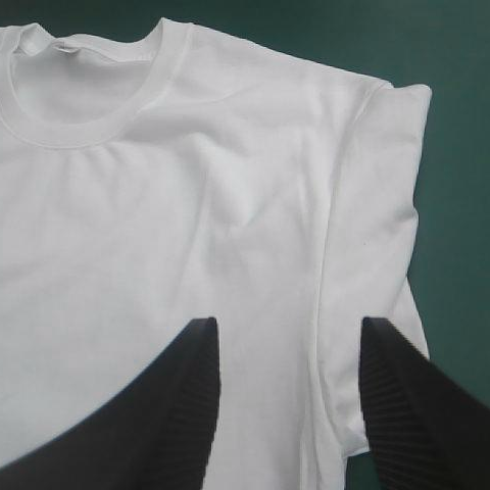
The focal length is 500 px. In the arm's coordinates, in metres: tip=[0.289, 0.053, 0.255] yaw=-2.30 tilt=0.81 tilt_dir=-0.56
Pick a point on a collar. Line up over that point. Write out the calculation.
Collar: at (87, 129)
Spot straight below the gripper: (331, 409)
Error right in the picture ≈ -0.183 m
Error up in the picture ≈ 0.205 m
Picture right, in the arm's axes = (cos(yaw), sin(yaw)) = (cos(-2.30), sin(-2.30)) = (-0.666, -0.746)
Picture up, in the arm's axes = (-sin(yaw), cos(yaw)) = (0.746, -0.666)
Move = error right × picture right + error up × picture up = -0.183 × (-0.666, -0.746) + 0.205 × (0.746, -0.666) = (0.275, 0.000) m
Goal = tip + move = (0.289, 0.053) + (0.275, 0.000) = (0.564, 0.053) m
Distance to move = √(0.275² + 0.000²) = 0.275 m
Lined up already (within 0.02 m)? 0.275 ≥ 0.02, so no
